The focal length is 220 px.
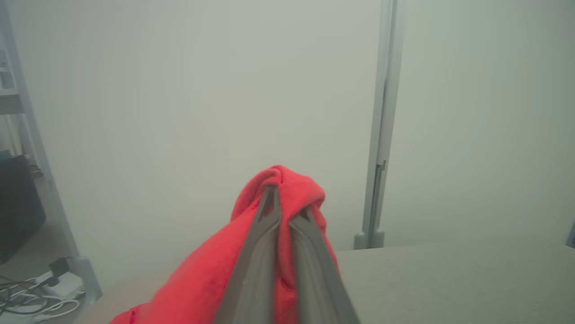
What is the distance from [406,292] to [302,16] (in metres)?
0.663

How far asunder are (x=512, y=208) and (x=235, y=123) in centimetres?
107.7

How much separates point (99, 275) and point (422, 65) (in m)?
1.215

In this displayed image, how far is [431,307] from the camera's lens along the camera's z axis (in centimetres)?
34.8

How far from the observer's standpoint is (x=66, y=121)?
1.865 ft

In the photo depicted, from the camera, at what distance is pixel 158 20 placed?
1.790 feet

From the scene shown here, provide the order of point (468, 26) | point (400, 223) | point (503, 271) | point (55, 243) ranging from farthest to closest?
point (55, 243) > point (400, 223) > point (468, 26) > point (503, 271)

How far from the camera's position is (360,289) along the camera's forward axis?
394 mm

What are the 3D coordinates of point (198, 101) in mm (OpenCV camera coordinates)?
(-241, -149, 610)

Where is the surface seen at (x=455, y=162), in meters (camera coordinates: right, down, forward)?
(0.578, 0.022, 0.759)

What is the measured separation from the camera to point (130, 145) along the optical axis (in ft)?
2.008

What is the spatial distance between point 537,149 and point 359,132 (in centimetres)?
69.3

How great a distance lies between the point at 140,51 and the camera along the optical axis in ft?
1.828

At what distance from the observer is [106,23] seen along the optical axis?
528 mm

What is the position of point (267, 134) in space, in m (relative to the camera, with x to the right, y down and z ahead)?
(-0.059, -0.064, 0.661)

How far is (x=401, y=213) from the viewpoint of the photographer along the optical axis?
798 millimetres

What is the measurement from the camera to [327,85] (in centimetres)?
64.6

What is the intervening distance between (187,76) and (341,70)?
0.423m

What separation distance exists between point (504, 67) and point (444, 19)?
0.883 ft

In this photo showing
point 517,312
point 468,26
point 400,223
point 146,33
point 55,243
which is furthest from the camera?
point 55,243

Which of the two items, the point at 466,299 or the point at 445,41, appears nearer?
the point at 466,299

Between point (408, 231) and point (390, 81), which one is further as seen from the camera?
point (408, 231)

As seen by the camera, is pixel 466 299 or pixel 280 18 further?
pixel 280 18
